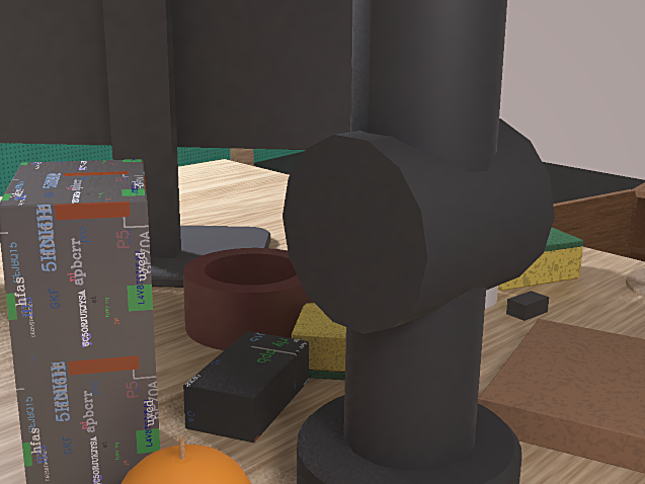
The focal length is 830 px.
Give me the depth of the block at pixel (528, 305). (in mm) Just the number.
689
Any idea how far the box at pixel (246, 386) is from the block at pixel (528, 305) (mm)? Just the number.
285
If I drew a straight line from point (195, 171) to point (489, 369), how long would it be (mm)? Just the number.
711
depth from camera for the box at pixel (246, 386)
(in mm) Just the number.
509
what is distance of point (511, 457) to the camera
(in mm) Just the number.
427
Find how much deeper point (195, 171) is than point (97, 117) in this image. (in mm) Just the number.
420
What is the distance between the camera and point (377, 273) (mm)? Just the number.
370
How far is point (489, 369) from where the picture was taken (mm)? Just the number.
604
